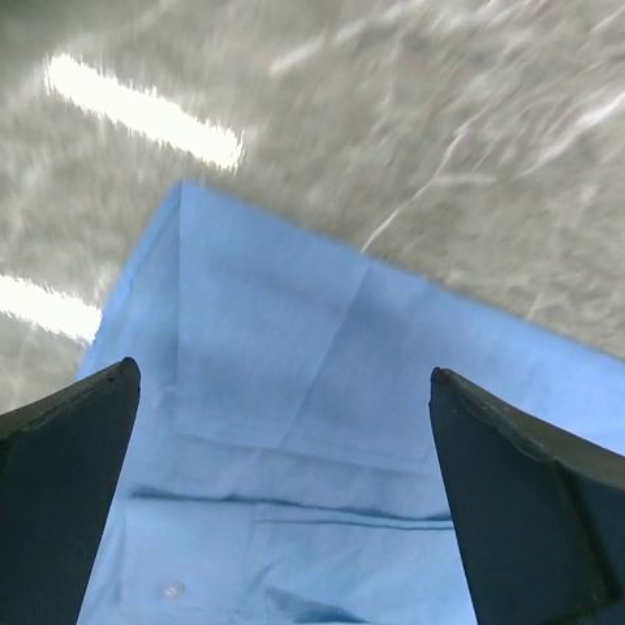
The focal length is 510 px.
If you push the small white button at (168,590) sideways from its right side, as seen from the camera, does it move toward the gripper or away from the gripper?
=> Away from the gripper.
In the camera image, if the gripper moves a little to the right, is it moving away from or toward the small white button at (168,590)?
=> Away from.
